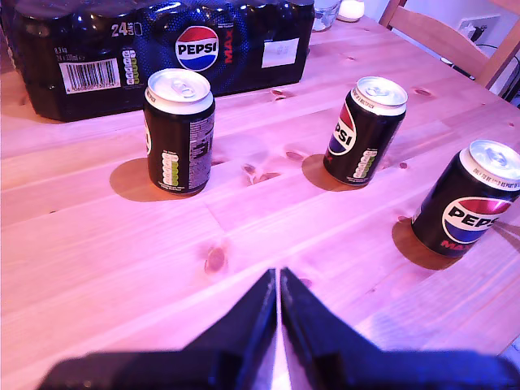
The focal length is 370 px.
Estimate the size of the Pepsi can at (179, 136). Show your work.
Physical size ≈ 12.1 cm
Edges: (179, 69), (179, 192)
Apparent size = 192 − 69 = 123 px
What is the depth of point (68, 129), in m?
0.435
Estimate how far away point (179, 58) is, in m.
0.463
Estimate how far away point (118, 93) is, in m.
0.449
